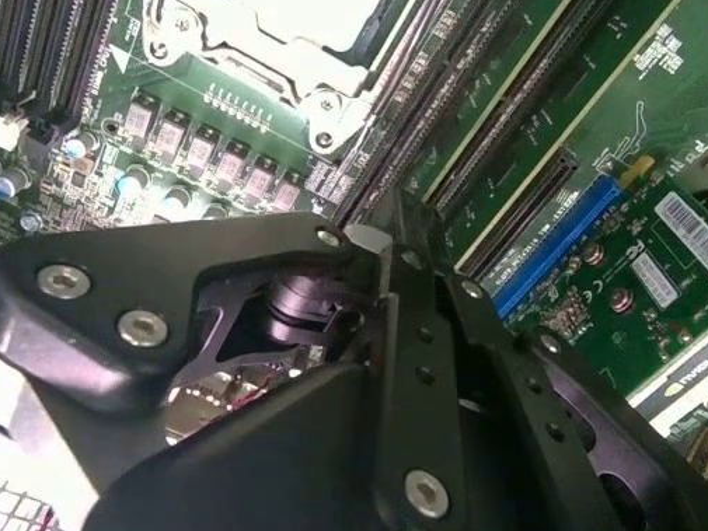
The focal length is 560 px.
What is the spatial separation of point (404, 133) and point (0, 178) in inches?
5.28

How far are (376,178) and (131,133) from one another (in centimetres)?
8.1

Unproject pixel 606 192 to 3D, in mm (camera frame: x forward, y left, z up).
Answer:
(173, -80, 23)

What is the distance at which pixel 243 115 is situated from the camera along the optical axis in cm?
17.5

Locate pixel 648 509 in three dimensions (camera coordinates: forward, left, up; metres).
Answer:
(0.096, -0.051, -0.043)

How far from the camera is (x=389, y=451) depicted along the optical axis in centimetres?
6.8

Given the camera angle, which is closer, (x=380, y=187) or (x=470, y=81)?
(x=470, y=81)

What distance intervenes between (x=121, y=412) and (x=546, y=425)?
0.205 ft

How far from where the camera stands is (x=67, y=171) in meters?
0.19

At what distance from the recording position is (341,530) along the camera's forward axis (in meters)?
0.06

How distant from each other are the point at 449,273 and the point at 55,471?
0.09 m

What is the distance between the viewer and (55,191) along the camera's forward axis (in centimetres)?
19.6

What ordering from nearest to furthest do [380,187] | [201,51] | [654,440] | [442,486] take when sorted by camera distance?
[442,486], [654,440], [201,51], [380,187]

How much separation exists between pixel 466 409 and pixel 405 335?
0.02m

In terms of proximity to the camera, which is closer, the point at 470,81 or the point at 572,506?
the point at 572,506

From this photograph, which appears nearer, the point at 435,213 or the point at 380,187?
the point at 435,213

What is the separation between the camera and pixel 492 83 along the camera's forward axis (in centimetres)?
16.1

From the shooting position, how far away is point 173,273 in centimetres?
8.5

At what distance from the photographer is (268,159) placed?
0.18 m

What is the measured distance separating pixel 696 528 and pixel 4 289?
105mm

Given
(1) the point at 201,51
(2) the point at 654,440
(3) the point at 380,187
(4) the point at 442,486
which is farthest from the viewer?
(3) the point at 380,187

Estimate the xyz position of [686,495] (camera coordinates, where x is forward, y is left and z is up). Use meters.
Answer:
(0.092, -0.056, -0.038)

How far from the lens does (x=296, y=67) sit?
0.526 feet
